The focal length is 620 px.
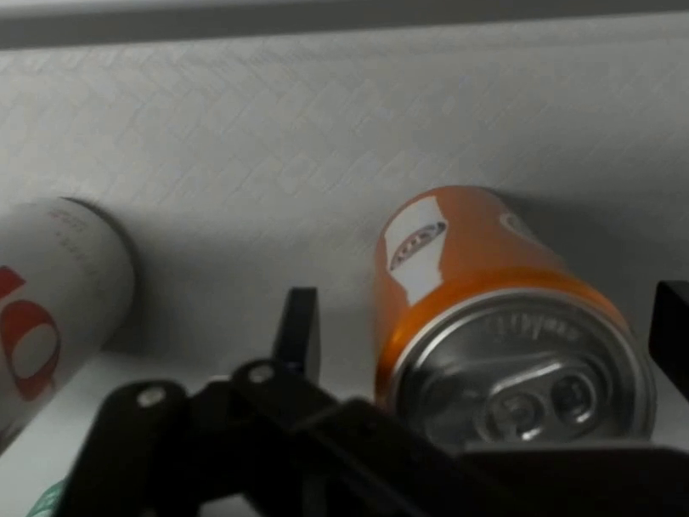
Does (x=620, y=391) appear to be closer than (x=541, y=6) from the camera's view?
Yes

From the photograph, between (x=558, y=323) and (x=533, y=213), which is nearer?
(x=558, y=323)

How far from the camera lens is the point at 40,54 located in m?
0.207

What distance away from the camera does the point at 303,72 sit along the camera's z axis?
20.5cm

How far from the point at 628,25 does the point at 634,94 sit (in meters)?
0.023

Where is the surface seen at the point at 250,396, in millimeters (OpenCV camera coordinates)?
(-16, 24, 108)

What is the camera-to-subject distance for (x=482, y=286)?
0.389 ft

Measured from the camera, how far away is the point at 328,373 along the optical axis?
0.237 m

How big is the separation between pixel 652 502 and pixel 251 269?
6.49 inches

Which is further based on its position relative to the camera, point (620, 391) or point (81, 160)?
point (81, 160)

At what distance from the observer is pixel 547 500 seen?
0.084 metres

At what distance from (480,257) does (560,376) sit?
0.096 ft

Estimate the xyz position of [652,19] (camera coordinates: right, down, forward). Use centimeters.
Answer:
(10.1, -7.8, 19.6)

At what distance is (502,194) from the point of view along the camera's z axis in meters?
0.215

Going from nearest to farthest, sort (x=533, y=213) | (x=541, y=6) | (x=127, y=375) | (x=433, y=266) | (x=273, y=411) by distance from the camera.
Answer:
(x=273, y=411)
(x=433, y=266)
(x=541, y=6)
(x=533, y=213)
(x=127, y=375)

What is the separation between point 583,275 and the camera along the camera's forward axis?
223 millimetres

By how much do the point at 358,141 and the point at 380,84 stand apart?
0.067 ft

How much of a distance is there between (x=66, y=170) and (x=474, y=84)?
14.3 centimetres

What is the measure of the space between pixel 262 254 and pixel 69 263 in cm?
6.5

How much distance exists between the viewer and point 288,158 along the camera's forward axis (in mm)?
214

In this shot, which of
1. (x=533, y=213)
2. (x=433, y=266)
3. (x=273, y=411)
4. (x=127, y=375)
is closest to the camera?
(x=273, y=411)

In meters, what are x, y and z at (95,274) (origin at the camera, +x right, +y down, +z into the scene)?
(-0.077, 0.005, 0.195)

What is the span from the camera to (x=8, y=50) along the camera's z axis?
0.207 metres
